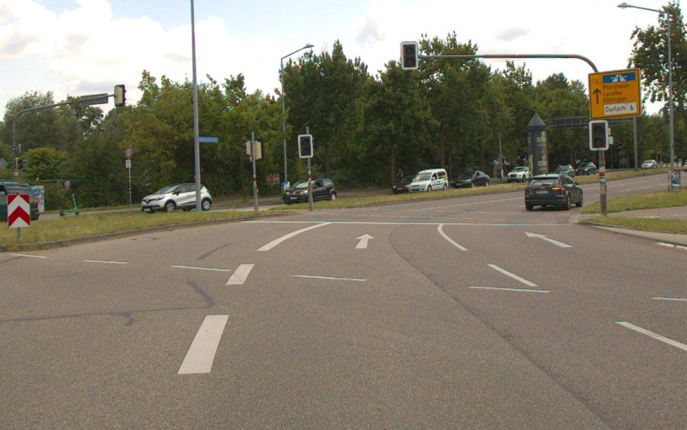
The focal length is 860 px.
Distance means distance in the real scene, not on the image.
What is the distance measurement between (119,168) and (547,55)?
3408 cm

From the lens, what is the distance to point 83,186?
179 feet

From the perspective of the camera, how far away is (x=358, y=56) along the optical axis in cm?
6329

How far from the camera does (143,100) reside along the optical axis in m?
54.1

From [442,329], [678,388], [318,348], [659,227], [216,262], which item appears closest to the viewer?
[678,388]

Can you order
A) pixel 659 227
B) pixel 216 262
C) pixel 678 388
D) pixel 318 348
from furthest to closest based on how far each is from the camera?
pixel 659 227 → pixel 216 262 → pixel 318 348 → pixel 678 388

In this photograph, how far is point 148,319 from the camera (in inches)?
374

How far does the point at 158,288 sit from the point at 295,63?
5660 centimetres

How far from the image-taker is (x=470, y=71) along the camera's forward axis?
77.5 m

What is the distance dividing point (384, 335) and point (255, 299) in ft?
10.2

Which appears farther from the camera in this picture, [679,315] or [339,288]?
[339,288]

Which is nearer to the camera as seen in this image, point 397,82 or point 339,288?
point 339,288

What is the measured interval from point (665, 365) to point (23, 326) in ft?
21.3

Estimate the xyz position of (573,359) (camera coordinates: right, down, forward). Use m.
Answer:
(1.87, 1.12, 7.00)

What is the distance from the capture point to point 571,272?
1286cm

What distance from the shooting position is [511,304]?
384 inches

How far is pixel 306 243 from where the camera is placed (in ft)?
65.5

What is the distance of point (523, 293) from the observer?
1070 cm

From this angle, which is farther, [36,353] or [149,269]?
[149,269]

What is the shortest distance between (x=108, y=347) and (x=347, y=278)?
17.6ft

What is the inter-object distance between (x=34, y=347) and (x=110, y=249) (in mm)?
11910

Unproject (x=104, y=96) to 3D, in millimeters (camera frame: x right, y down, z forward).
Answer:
(-11415, -5381, 41347)

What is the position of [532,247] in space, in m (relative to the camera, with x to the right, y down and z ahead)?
(3.79, 0.62, 17.18)
